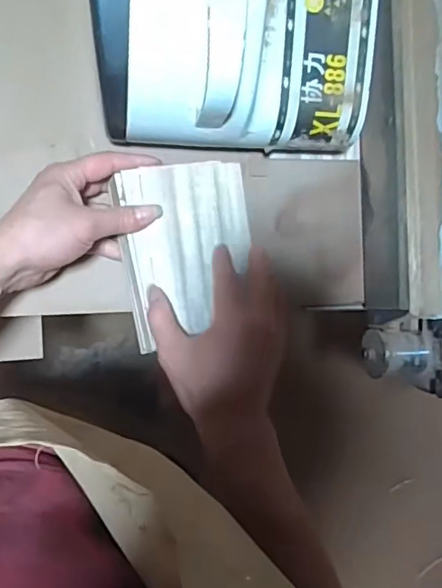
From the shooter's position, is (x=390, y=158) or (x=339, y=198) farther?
(x=339, y=198)

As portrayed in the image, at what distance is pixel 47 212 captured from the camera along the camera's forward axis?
41.7 cm

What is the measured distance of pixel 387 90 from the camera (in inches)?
20.58

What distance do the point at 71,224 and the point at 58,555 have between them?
0.247 meters

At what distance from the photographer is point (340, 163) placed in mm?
582

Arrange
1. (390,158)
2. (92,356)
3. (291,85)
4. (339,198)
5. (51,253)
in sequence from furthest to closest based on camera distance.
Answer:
(92,356), (339,198), (390,158), (291,85), (51,253)

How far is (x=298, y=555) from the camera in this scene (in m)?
0.428

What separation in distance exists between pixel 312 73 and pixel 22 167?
10.97 inches

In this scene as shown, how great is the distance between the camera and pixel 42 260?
0.420 m

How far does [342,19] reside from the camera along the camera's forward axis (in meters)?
0.472

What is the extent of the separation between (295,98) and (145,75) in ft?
0.432

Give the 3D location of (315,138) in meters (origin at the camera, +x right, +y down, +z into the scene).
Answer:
(0.086, -0.142, 0.504)

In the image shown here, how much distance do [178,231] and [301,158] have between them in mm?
175

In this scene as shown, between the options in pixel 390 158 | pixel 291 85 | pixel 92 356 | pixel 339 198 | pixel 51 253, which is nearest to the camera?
pixel 51 253

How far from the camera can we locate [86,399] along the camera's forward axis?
3.605ft

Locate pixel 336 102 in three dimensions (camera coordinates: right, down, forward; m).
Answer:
(0.101, -0.168, 0.485)

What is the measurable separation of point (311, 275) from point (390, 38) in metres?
0.236

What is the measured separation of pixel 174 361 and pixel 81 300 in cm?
14.8

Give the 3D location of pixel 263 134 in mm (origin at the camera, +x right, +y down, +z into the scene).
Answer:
(37, -143, 490)

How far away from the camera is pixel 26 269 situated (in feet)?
1.383

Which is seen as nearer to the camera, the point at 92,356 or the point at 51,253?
the point at 51,253

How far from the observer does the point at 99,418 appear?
1.068m

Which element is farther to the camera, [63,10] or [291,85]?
[63,10]
